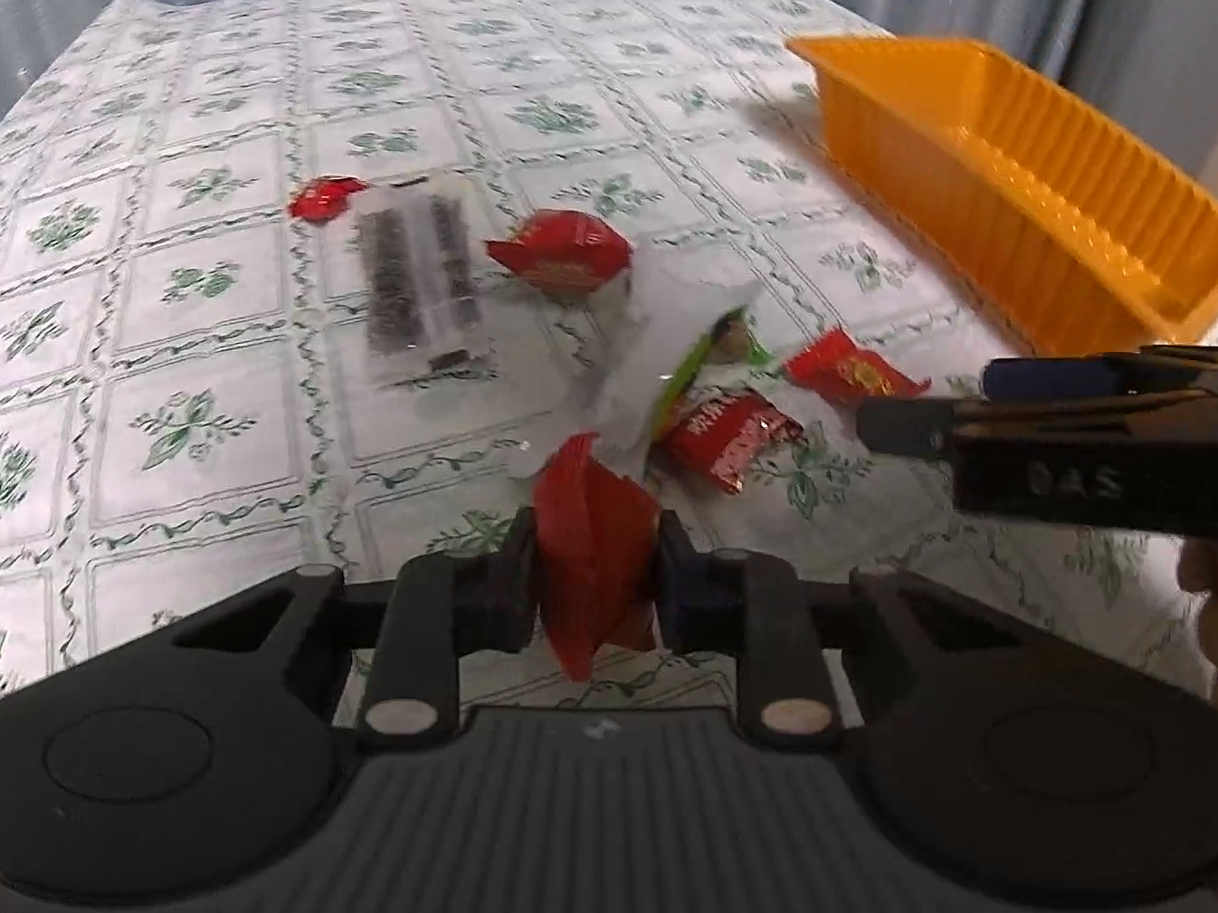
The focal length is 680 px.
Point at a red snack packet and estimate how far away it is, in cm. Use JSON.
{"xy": [564, 251], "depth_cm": 24.2}
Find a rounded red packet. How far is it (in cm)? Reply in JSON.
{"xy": [835, 369], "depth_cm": 23.8}
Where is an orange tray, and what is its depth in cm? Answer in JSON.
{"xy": [1097, 275], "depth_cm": 21.3}
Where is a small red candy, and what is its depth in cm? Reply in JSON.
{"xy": [323, 197], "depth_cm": 29.9}
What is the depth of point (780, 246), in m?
0.31
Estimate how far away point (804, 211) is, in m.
0.33
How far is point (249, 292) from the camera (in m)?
0.26
